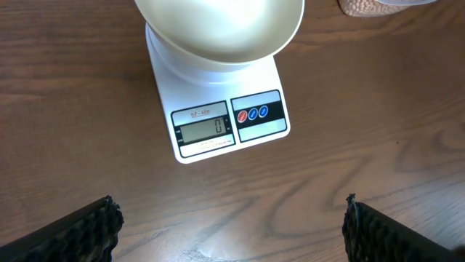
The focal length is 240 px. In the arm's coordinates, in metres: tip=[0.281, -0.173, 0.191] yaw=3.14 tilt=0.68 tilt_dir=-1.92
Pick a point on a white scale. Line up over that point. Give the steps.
White scale: at (225, 109)
Where the gripper would land: (189, 186)
Error right in the image ≈ 0.038 m
Error up in the image ≈ 0.093 m
Image right, in the arm's axes = (cos(yaw), sin(yaw)) = (cos(3.14), sin(3.14)) = (-1.000, 0.002)
Image up, in the arm's axes = (-sin(yaw), cos(yaw)) = (-0.002, -1.000)
Move = error right · image right + error up · image up = 0.038 · (-1.000, 0.002) + 0.093 · (-0.002, -1.000) = (-0.038, -0.093) m
Target = tip + move = (0.281, -0.173) + (-0.038, -0.093) = (0.243, -0.266) m
Distance to move = √((-0.038)² + (-0.093)²) = 0.100 m
Lined up to begin with (within 0.02 m)? 0.100 ≥ 0.02, so no
